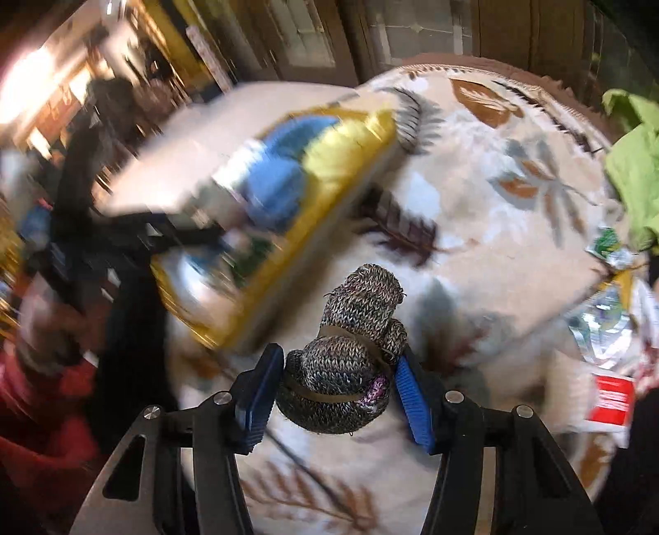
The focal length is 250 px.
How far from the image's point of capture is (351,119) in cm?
23.8

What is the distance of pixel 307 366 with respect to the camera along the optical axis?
103 mm

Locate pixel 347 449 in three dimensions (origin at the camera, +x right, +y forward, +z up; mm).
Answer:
(9, 173, -135)

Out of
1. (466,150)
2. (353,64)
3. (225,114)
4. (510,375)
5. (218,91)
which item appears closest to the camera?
(510,375)

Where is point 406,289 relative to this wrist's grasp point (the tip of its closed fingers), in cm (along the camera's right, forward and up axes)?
(5.7, 7.6, 3.1)

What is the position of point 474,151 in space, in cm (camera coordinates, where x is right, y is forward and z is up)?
(16.2, 23.5, 15.3)

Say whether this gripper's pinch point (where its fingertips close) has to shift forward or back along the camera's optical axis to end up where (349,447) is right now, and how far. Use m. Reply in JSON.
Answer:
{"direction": "forward", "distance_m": 0.045}

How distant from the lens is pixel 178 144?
1511 millimetres

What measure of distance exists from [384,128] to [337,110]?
8.0 centimetres

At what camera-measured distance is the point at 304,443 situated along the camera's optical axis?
18.4 cm

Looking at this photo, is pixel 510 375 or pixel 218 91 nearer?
pixel 510 375

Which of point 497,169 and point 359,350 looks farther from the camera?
point 497,169

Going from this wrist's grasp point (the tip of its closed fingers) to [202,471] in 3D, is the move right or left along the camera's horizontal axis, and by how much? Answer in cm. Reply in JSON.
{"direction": "left", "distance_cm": 3.5}

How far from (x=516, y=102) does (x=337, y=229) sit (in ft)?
1.252

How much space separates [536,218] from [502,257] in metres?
0.069

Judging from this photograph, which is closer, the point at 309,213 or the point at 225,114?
the point at 309,213

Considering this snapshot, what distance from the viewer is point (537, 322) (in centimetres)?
16.4

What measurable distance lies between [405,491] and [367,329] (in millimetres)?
154

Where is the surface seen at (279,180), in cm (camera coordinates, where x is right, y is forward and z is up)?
(-5.0, 21.2, 9.2)

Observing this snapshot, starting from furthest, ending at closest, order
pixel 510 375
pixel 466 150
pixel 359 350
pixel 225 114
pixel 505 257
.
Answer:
1. pixel 225 114
2. pixel 466 150
3. pixel 505 257
4. pixel 510 375
5. pixel 359 350

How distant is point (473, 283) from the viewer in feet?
0.635

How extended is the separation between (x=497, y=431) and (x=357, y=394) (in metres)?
0.060

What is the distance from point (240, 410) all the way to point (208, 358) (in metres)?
0.195

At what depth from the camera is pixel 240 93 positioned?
5.187 ft

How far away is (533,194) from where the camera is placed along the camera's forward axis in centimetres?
20.2

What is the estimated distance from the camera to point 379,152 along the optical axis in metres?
0.226

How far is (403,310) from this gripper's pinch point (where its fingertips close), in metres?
0.088
